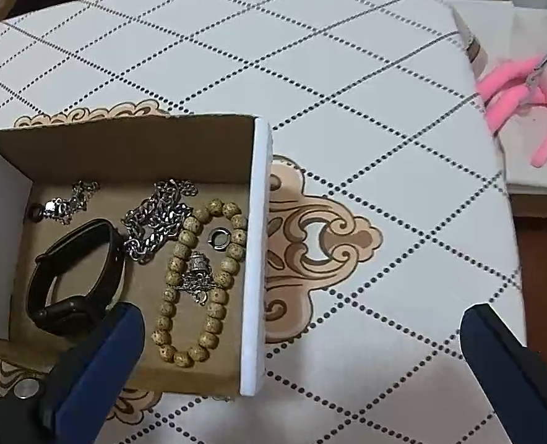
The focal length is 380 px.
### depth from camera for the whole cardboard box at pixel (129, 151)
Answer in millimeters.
194 millimeters

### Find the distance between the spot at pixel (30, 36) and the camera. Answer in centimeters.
28.7 centimeters

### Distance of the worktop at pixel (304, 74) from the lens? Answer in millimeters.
255 millimeters

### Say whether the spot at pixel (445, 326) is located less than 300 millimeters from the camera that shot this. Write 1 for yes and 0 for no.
1

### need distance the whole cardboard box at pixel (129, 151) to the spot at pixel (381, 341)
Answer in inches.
6.8 inches

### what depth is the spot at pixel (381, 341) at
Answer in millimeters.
198 millimeters

